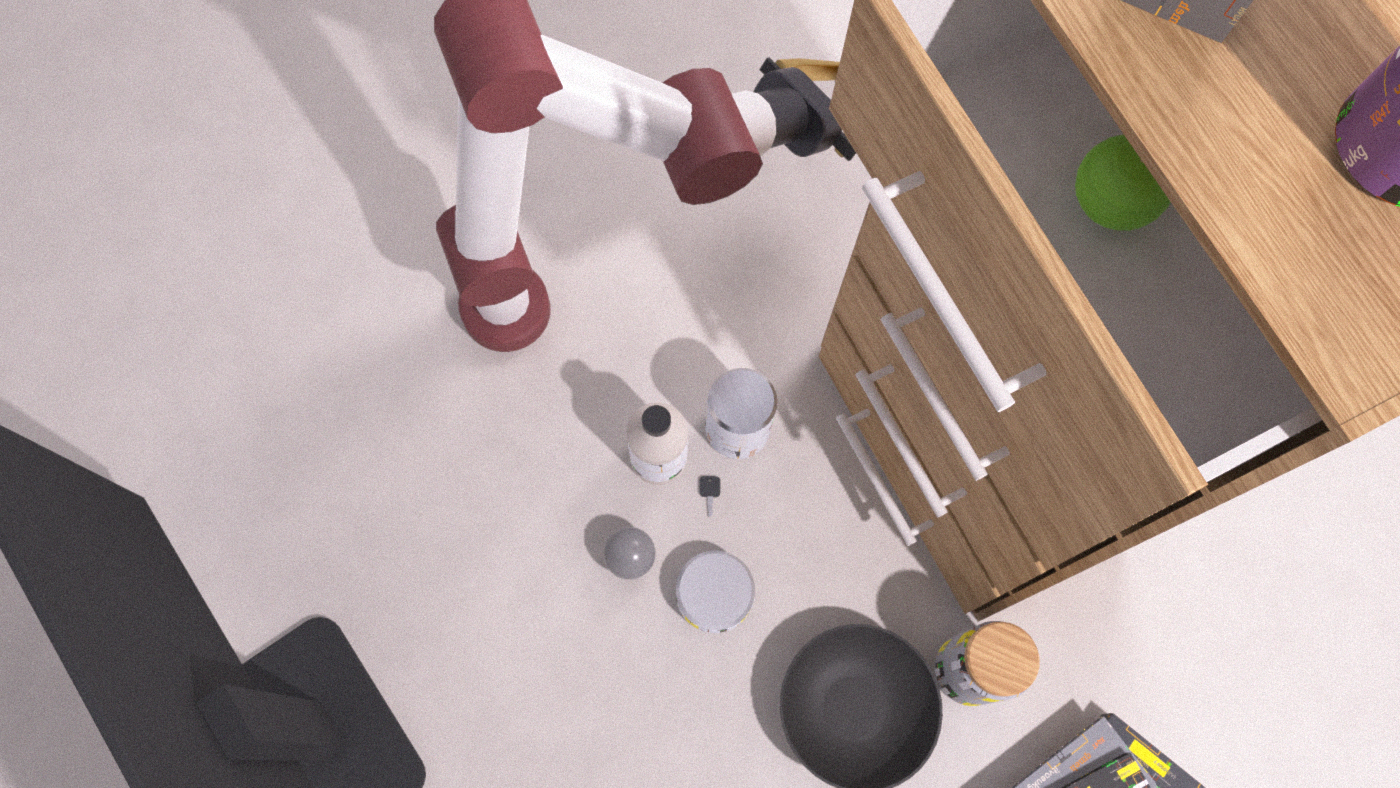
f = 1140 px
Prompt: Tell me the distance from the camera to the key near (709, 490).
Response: roughly 1.29 metres

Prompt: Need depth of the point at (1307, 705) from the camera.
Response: roughly 1.23 metres

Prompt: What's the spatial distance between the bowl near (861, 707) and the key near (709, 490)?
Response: roughly 0.29 metres

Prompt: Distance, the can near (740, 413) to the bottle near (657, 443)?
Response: roughly 0.10 metres

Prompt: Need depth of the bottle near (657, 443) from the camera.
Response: roughly 1.18 metres

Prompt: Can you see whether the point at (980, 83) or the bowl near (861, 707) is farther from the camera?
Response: the bowl near (861, 707)

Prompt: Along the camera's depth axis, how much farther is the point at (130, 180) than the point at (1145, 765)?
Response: roughly 0.22 metres

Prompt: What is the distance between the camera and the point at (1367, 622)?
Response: roughly 1.26 metres

